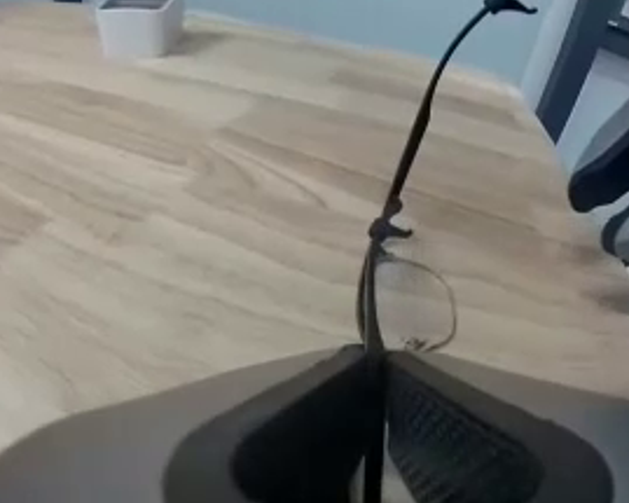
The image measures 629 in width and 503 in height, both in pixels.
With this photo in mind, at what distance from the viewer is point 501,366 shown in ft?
0.50

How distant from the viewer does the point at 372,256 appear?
193 millimetres

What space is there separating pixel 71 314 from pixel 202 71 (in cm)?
33.2

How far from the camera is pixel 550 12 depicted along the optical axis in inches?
26.55

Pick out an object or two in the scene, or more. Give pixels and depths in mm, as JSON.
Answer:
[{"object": "small white box", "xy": [143, 15], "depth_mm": 359}, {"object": "lens", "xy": [419, 309], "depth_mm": 173}]

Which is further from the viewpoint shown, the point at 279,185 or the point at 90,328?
the point at 279,185

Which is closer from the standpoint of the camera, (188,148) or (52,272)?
(52,272)

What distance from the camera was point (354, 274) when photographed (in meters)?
0.19

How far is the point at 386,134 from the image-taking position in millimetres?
309

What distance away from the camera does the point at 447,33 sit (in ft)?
2.69

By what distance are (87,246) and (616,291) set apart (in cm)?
31.9

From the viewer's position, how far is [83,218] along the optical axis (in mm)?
192

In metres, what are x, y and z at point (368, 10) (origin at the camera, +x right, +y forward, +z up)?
(0.138, 0.847, 0.685)

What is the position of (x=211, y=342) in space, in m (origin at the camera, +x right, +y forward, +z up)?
(-0.044, 0.152, -0.039)

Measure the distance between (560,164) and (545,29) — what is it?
74.4 centimetres

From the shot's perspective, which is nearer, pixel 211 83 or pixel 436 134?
pixel 436 134

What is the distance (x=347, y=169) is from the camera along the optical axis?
0.26m

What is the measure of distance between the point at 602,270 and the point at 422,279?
140mm
